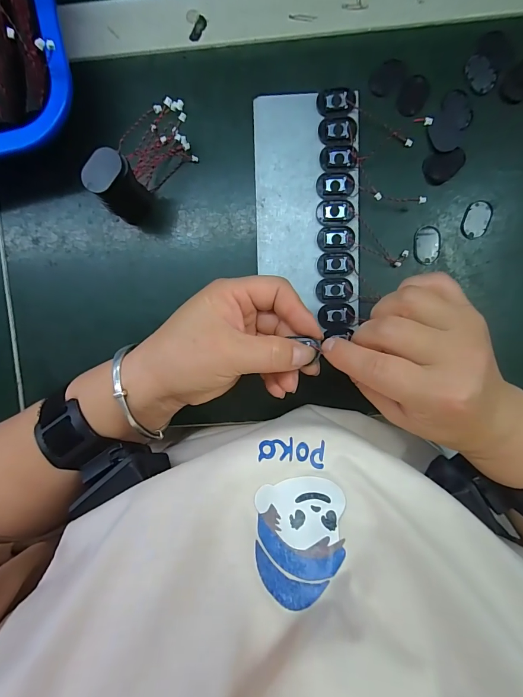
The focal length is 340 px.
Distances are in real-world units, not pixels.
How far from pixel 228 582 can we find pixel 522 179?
33.9 centimetres

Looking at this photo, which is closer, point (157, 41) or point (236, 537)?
point (236, 537)

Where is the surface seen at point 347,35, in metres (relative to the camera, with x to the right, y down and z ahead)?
(0.065, -0.236, 0.257)

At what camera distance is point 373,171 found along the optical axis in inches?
10.27

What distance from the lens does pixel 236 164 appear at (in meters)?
0.27

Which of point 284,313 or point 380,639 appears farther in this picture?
point 284,313

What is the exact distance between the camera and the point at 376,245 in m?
0.27

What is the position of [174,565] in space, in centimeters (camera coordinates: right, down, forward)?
(-4.0, 9.9, 15.6)

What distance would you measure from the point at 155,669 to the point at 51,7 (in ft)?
1.22

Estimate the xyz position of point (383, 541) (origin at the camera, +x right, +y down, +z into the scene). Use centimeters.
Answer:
(6.8, 10.7, 19.0)

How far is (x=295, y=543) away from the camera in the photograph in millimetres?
190

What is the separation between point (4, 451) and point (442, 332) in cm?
27.3

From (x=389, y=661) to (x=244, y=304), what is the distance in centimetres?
18.9

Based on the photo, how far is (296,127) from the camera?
26.0cm

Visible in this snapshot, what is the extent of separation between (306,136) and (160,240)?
140 mm

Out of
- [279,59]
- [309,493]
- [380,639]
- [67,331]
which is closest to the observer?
[380,639]

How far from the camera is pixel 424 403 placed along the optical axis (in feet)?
0.57

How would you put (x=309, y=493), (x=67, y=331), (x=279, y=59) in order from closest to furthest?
(x=309, y=493)
(x=279, y=59)
(x=67, y=331)

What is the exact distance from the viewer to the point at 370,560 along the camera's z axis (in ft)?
0.61

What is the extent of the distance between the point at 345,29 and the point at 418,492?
334 mm

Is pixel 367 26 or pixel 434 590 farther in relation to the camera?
pixel 367 26

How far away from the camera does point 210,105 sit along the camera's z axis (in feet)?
0.87

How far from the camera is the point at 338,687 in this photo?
142mm
